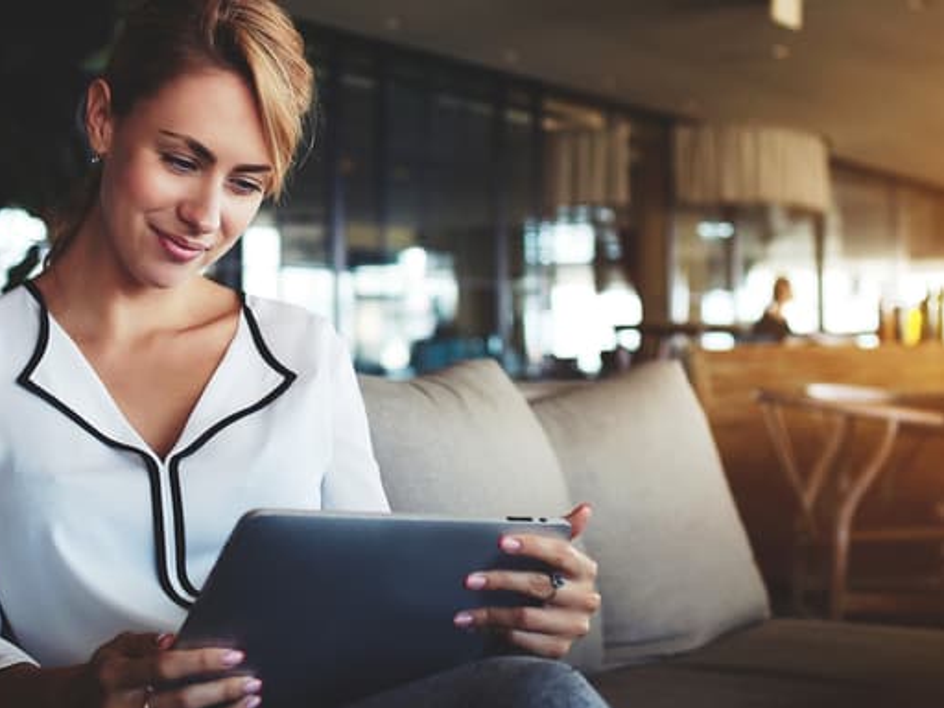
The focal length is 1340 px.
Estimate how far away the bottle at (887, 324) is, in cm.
479.7
